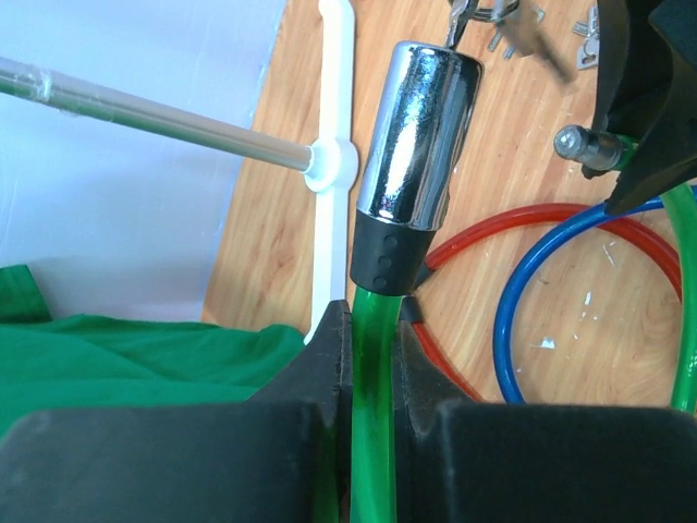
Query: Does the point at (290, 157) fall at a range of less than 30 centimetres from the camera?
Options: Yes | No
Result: No
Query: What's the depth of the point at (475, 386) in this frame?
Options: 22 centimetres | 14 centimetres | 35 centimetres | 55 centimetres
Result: 35 centimetres
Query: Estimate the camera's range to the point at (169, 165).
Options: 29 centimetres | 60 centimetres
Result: 60 centimetres
